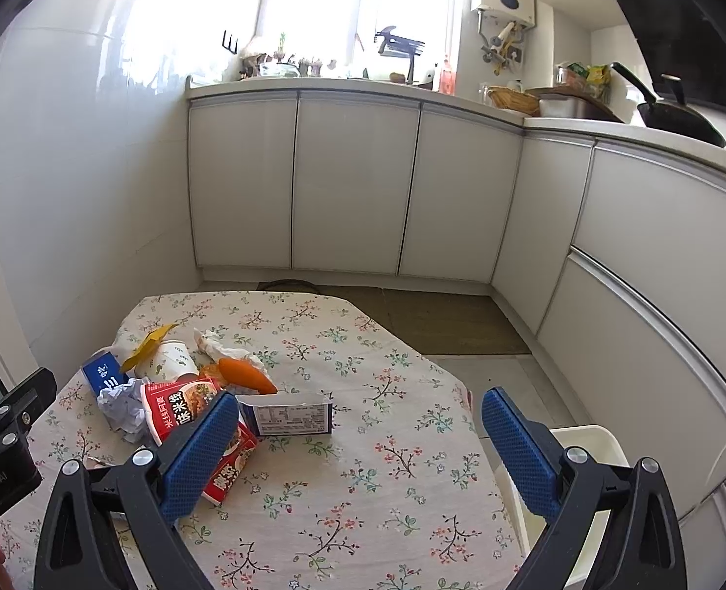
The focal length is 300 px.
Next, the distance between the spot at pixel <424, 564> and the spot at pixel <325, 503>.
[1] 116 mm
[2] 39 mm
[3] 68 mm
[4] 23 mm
[1]

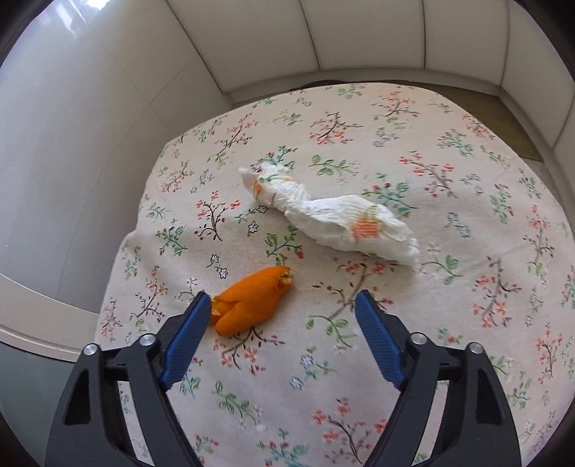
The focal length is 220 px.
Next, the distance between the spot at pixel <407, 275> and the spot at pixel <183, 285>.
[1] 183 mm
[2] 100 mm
[1]

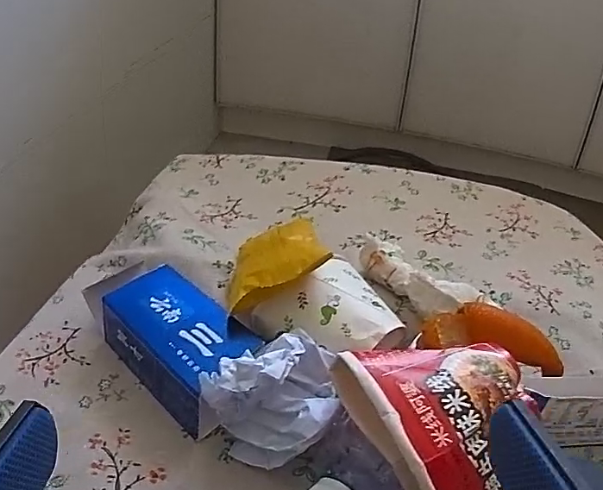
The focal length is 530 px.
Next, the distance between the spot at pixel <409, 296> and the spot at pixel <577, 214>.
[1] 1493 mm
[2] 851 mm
[2]

